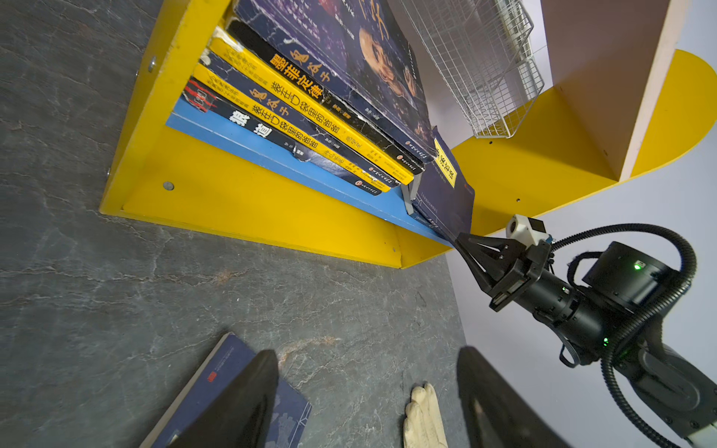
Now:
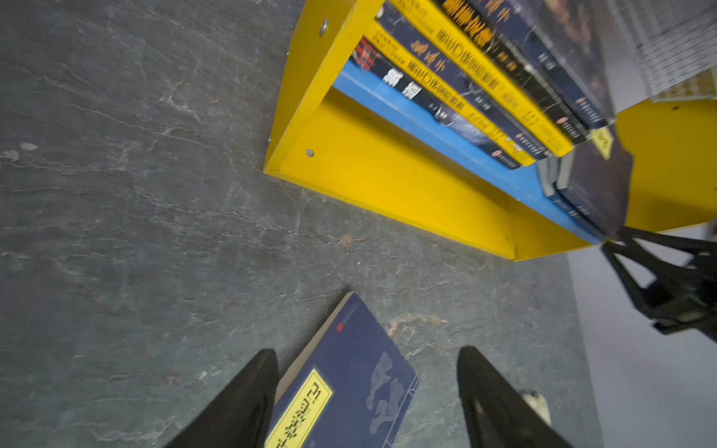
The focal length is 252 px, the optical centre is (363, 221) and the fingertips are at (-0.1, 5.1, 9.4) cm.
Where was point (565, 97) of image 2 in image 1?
[396, 140]
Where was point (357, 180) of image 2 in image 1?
[233, 212]
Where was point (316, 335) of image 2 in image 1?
[180, 394]
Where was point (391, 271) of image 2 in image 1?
[277, 301]
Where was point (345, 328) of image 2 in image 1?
[219, 376]
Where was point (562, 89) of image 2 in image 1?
[392, 134]
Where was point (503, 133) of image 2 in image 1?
[358, 167]
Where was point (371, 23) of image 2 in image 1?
[200, 69]
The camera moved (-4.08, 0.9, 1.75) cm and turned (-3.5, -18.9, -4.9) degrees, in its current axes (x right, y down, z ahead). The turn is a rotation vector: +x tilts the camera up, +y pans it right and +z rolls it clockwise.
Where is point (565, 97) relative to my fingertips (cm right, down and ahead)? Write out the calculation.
Same point in image 1: (396, 140)
Lens distortion: small
Corrected for the turn = (396, 140) rotated by (3.5, 18.9, 4.9) degrees = (499, 120)
Parallax in x = 499 - 565 = -66 px
Pixels from centre = 499 - 363 = 136 px
Depth = (focal length · move right - pixels from centre · move ahead) / parallax = (252 · (-4.08) - 136 · 1.75) / (-66) = (-1028.16 - 238) / (-66) = -1266.16 / (-66) = 19.2 cm
Right of the camera ≈ 15.4 cm
Down from the camera ≈ -8.8 cm
From the fingertips = (right, down, depth) - fingertips = (15.4, -8.8, 19.2) - (-0.1, 5.1, 9.4) = (15.5, -13.9, 9.8) cm
Would closing now pinch that exact spot? no
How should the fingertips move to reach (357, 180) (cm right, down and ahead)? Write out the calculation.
Same point in image 1: (233, 212)
Lens distortion: small
Corrected for the turn = (233, 212) rotated by (3.5, 18.9, 4.9) degrees = (327, 191)
Parallax in x = 327 - 357 = -30 px
Pixels from centre = 327 - 363 = -36 px
Depth = (focal length · move right - pixels from centre · move ahead) / parallax = (252 · (-4.08) - (-36) · 1.75) / (-30) = (-1028.16 - (-63)) / (-30) = -965.16 / (-30) = 32.2 cm
Right of the camera ≈ -0.7 cm
Down from the camera ≈ -4.8 cm
From the fingertips = (right, down, depth) - fingertips = (-0.7, -4.8, 32.2) - (-0.1, 5.1, 9.4) = (-0.6, -9.9, 22.8) cm
Would closing now pinch that exact spot? no
